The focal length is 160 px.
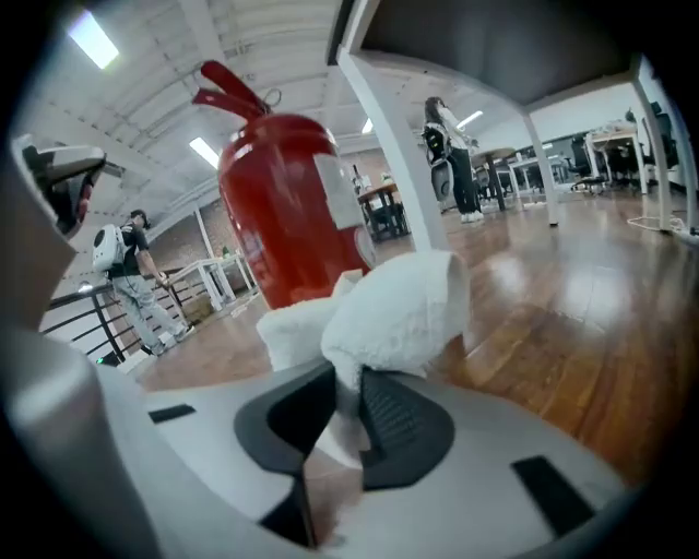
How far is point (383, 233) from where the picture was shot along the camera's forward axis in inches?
141.34

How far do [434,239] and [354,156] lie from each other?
191.33 inches

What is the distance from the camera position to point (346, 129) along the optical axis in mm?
3430

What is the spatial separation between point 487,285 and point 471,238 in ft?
2.49

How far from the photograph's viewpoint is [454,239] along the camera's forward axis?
1.14 meters

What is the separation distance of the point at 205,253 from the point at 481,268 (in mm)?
5010

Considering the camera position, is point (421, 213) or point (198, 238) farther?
point (198, 238)

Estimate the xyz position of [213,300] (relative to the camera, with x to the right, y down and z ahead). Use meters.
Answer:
(-2.013, 0.338, 2.027)

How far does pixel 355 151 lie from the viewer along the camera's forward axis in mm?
3838

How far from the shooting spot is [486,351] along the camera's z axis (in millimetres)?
254

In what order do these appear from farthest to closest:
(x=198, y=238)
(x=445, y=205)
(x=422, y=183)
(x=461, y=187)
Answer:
(x=445, y=205)
(x=198, y=238)
(x=461, y=187)
(x=422, y=183)

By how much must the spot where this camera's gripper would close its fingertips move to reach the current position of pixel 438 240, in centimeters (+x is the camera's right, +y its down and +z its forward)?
(19.6, -13.2, 21.5)

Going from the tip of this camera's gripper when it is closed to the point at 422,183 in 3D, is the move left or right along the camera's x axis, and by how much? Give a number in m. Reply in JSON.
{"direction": "right", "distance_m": 0.154}

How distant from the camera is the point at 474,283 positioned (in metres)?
0.49

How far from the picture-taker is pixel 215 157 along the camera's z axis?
1.95 m

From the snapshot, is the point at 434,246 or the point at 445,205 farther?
the point at 445,205

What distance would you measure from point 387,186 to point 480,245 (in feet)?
5.27

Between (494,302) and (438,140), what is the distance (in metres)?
1.86

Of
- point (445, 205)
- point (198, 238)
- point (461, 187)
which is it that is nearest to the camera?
point (461, 187)

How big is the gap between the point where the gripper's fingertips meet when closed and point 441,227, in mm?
338

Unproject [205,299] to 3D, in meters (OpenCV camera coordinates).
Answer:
(-2.382, 0.361, 2.217)

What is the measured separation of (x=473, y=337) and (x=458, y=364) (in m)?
0.08

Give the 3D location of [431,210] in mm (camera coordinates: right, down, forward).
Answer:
(171, -141, 307)

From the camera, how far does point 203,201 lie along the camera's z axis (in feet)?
10.20

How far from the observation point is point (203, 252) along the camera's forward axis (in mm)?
3321

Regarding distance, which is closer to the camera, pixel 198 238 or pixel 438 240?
pixel 438 240
